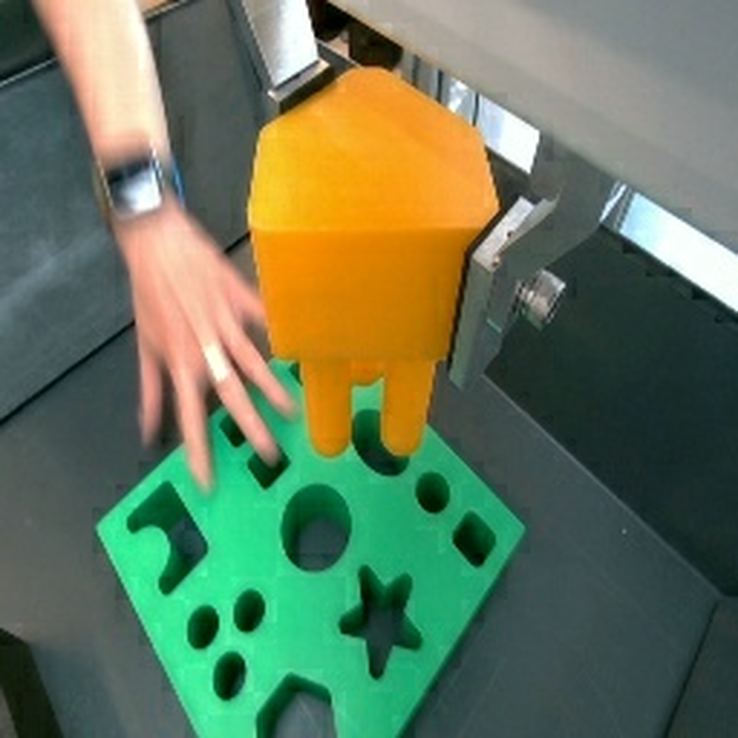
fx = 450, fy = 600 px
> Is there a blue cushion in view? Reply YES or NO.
NO
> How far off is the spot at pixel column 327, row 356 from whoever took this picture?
0.141 metres
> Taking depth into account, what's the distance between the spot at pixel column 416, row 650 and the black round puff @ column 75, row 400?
no black round puff in this image
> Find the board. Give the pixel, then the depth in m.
column 436, row 592, 0.311 metres
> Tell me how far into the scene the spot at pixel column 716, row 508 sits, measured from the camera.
0.337 metres
